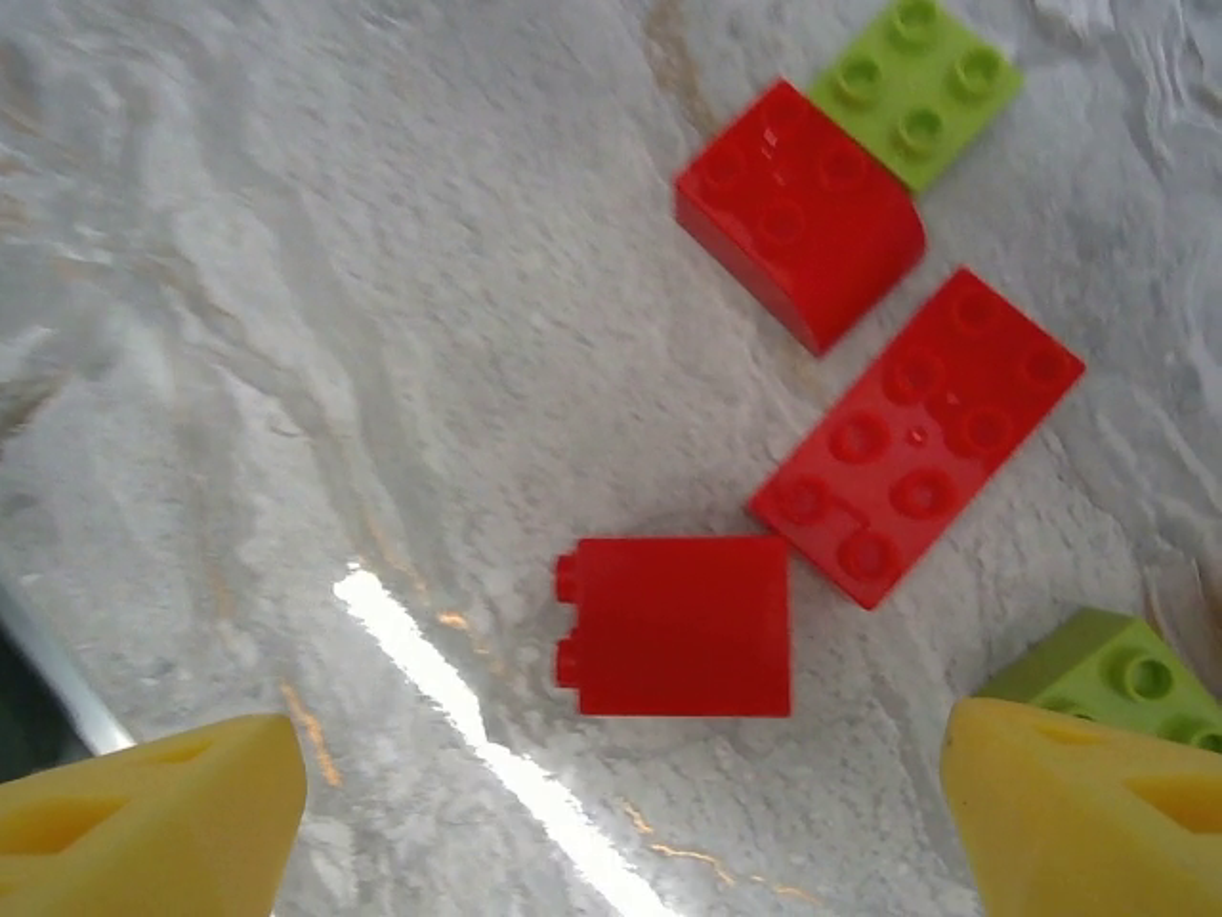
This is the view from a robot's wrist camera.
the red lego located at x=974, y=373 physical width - 3.0 cm.
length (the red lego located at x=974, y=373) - 6.2 cm.
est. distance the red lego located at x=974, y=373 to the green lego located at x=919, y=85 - 6.0 cm.
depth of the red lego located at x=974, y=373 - 14.3 cm.
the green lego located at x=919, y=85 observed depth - 14.9 cm.
